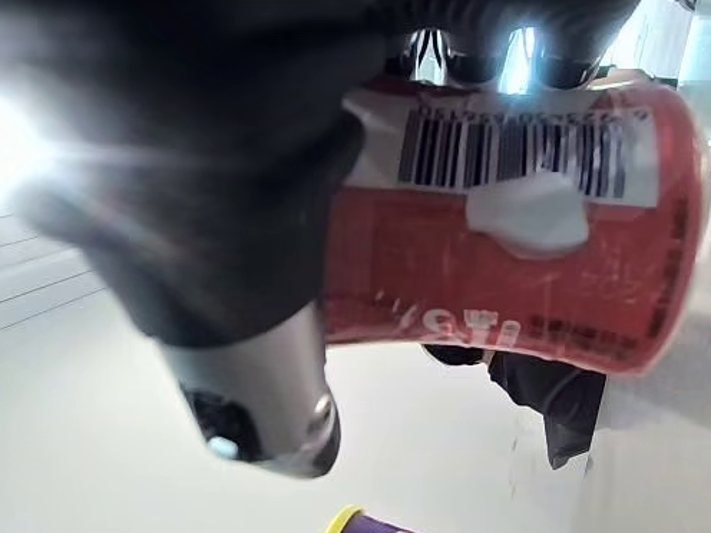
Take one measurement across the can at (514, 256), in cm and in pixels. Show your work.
Physical span ≈ 5.9 cm
Edge pixels: (504, 350), (532, 95)
Apparent span = √((532 − 504)² + (350 − 95)²) = 257 px
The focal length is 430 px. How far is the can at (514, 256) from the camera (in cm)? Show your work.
Distance from the camera = focal length × physical span / apparent span = 430 × 5.9 / 257 = 9.9 cm
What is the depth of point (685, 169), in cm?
8.8
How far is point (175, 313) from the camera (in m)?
0.06
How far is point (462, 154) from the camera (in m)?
0.10
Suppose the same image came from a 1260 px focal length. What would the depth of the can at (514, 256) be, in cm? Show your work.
Distance from the camera = focal length × physical span / apparent span = 1260 × 5.9 / 257 = 28.9 cm
